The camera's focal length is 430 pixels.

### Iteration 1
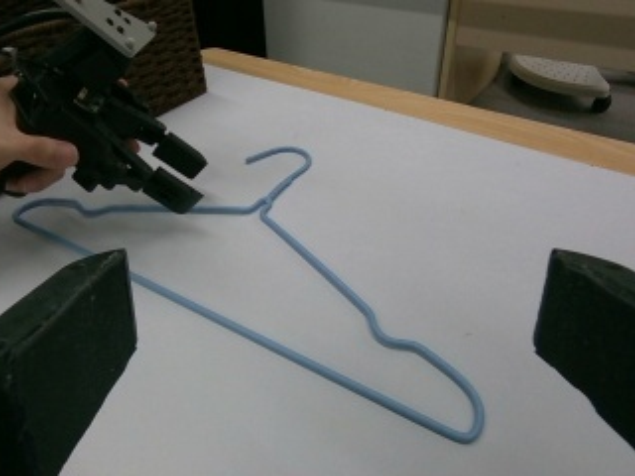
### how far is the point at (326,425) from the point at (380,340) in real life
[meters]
0.059


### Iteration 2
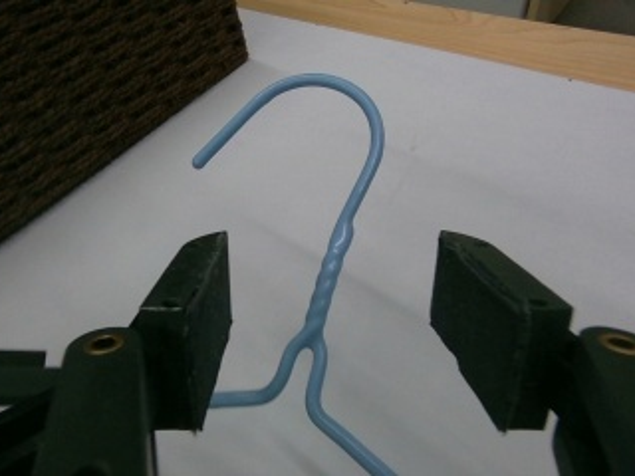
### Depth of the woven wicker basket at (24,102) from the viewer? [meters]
0.230

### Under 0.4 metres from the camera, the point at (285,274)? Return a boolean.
True


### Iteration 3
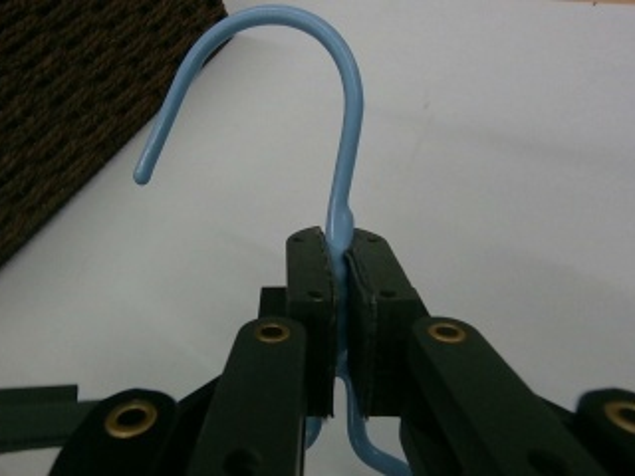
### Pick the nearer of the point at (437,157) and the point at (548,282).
point at (548,282)

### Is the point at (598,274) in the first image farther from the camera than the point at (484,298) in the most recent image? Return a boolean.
False

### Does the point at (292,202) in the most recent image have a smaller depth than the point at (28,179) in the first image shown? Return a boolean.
True

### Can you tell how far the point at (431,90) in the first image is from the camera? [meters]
1.494

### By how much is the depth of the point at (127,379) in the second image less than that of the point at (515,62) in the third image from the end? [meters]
1.665

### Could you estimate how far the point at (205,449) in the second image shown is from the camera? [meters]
0.164

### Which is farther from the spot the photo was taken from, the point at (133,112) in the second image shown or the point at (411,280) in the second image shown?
point at (133,112) in the second image shown

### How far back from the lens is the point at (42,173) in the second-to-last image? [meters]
0.252

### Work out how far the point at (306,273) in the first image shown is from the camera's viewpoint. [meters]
0.296

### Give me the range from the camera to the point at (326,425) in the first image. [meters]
0.218

